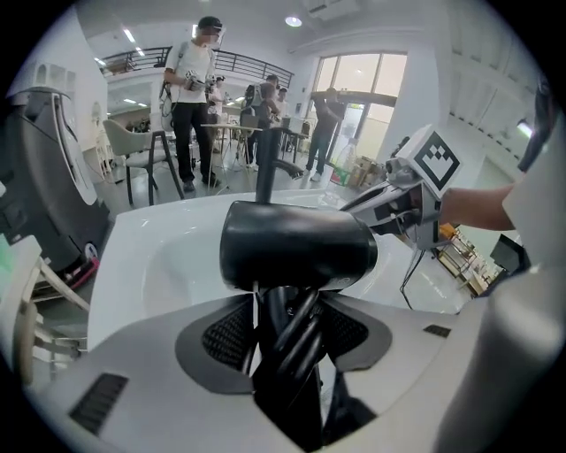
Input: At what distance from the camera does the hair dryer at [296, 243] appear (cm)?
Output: It's roughly 9.2 centimeters from the lens.
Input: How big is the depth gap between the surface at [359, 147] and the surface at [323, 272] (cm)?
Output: The surface at [359, 147] sits 312.0 centimeters further back.
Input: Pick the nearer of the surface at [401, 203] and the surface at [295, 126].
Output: The surface at [401, 203].
